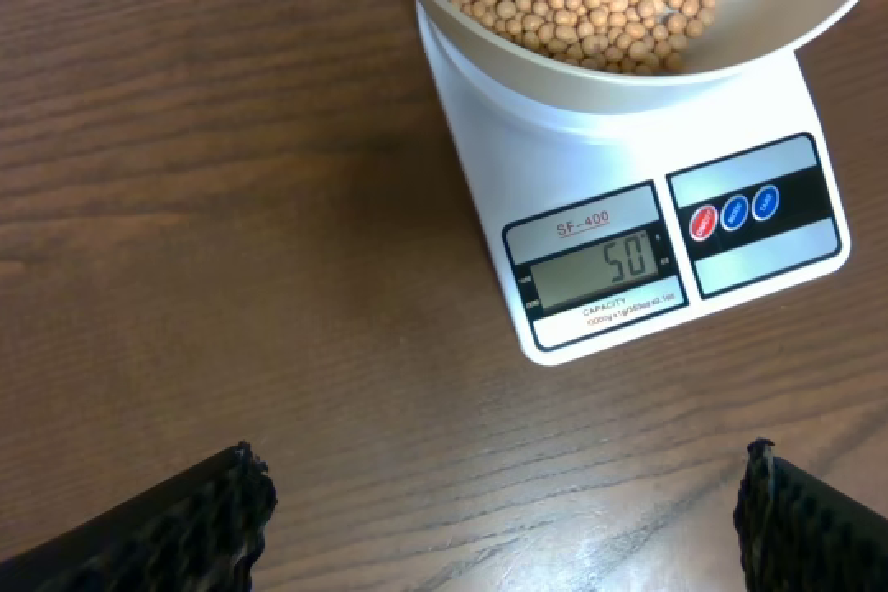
Input: Grasp planning: width of the display?
Output: 2.0 cm
Input: Length of the display (longest side)?
Output: 5.1 cm
Input: Tell which is farther away: the white scale or the white bowl.
Output: the white scale
Input: Compute the depth of the display in camera coordinates.
Output: 22.3 cm
